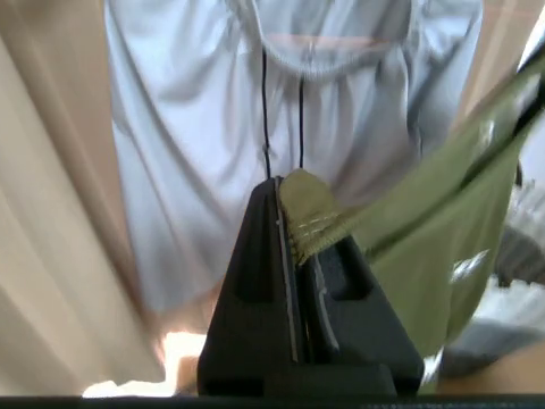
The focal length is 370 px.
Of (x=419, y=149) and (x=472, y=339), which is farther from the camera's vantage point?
(x=472, y=339)

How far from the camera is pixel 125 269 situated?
73.1 cm

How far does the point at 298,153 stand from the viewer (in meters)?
0.519

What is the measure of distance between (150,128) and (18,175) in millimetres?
183

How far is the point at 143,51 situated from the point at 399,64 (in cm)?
29.9

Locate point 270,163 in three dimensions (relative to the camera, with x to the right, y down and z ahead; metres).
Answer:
(-0.004, -0.060, 0.530)

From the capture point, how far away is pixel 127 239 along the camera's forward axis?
72.1 cm

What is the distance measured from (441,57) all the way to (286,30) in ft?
0.574

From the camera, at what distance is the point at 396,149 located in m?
0.466

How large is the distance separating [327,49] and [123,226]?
500 millimetres

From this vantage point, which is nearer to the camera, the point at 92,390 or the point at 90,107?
the point at 90,107

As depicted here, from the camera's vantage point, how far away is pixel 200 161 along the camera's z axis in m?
0.537

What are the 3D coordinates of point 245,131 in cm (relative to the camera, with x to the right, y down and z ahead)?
(-3.7, -10.0, 50.4)

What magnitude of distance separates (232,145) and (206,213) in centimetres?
17.5

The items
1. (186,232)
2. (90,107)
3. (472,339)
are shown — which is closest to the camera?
(90,107)

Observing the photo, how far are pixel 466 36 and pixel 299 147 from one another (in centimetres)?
22.5

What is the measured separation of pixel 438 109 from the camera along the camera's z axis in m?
0.428

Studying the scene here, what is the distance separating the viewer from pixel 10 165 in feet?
1.520

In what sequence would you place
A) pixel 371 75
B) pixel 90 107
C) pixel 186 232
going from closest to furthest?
pixel 371 75
pixel 90 107
pixel 186 232

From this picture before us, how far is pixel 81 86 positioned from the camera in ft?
1.723

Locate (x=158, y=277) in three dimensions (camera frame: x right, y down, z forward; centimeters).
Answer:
(-24.6, 15.6, 79.1)

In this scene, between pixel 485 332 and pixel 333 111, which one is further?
pixel 485 332

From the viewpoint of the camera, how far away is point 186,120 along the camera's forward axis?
1.658 feet
